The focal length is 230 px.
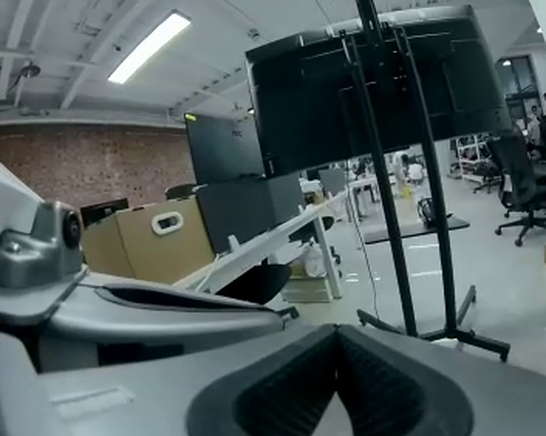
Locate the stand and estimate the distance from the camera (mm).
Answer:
(401, 195), 4112 mm

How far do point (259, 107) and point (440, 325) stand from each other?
1475mm

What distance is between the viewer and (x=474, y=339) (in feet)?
2.227

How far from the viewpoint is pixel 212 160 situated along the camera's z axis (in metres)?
1.019

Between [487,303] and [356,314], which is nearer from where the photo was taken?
[487,303]

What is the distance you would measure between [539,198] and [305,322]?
7.067 ft

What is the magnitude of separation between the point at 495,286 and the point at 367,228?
2470 mm

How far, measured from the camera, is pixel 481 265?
1.295m

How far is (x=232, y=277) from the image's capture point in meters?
0.901

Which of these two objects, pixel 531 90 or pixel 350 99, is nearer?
pixel 350 99

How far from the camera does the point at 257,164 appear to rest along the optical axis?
1.279 metres

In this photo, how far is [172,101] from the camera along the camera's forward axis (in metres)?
3.578

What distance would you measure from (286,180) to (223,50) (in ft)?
7.651

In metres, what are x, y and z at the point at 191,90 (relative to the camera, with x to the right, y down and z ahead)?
(-1.329, -1.911, 3.386)

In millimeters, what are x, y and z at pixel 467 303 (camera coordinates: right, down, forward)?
(994, 476, 907)

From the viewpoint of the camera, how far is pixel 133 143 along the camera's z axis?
11.491ft

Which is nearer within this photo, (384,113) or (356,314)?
(384,113)

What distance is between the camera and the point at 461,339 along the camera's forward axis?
730 mm
